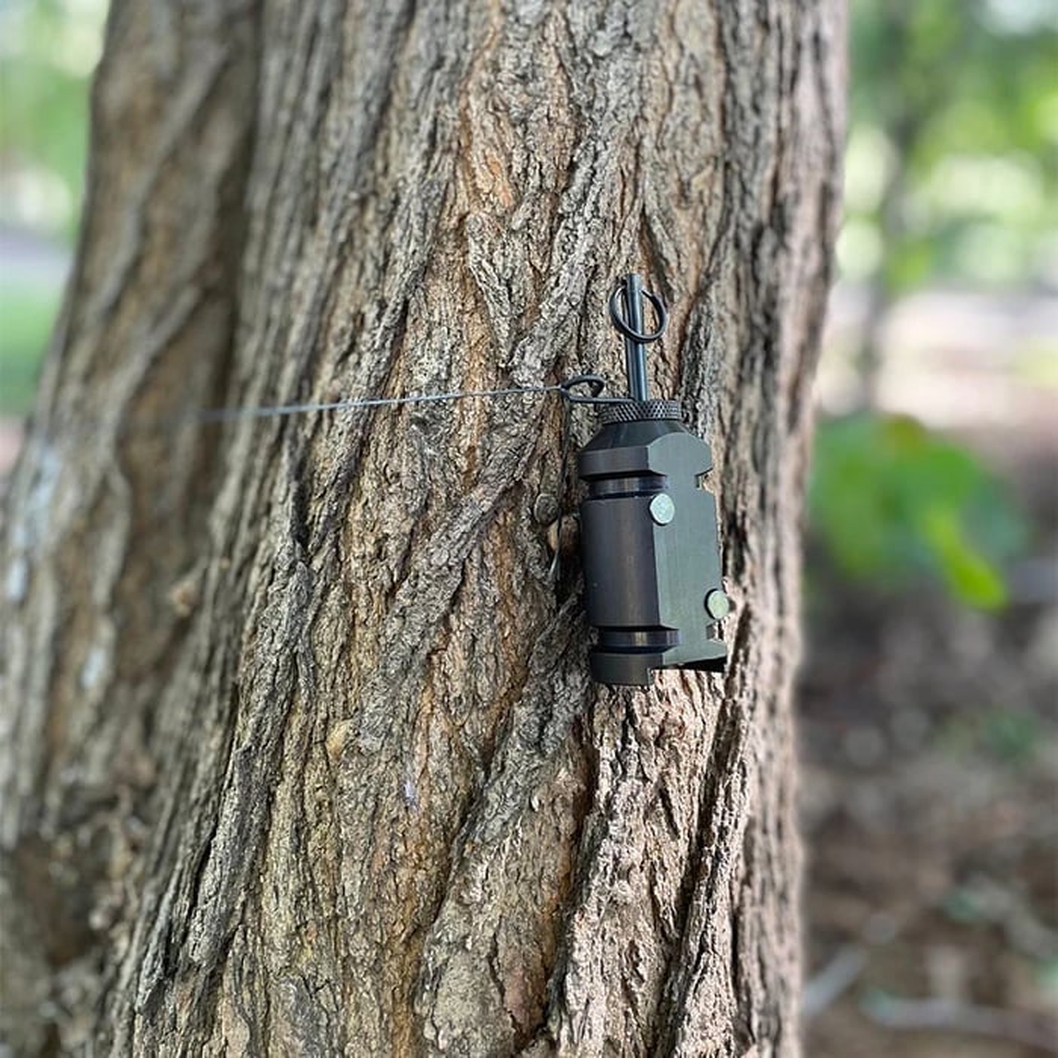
How far does the black trip alarm device at (647, 525) sit from point (395, 900) (m)?
Answer:
0.116 m.
how far away is point (135, 50) from the knurled metal cap at (640, 411)
Give it in m.
Answer:
0.310 m.
Estimate the distance between the camera and the knurled metal cap at (640, 411). Give it in m.
Answer:
0.406 m.
